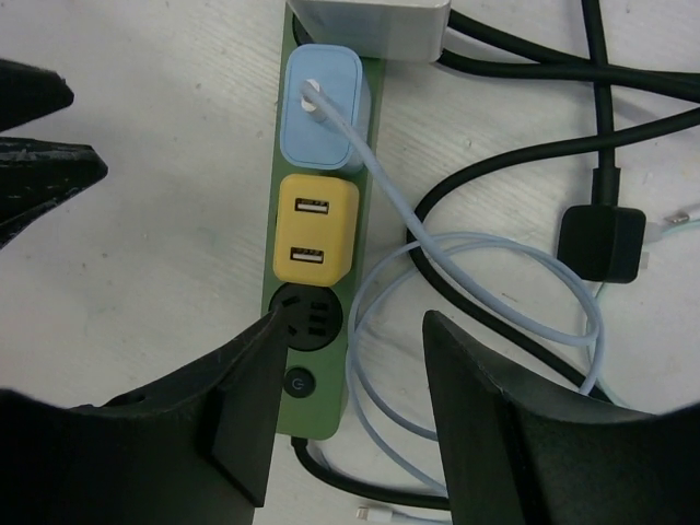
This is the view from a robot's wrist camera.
1. How far the fingers are from the loose black plug near column 602, row 243? In centimetres, please. No need to be exact.
12 cm
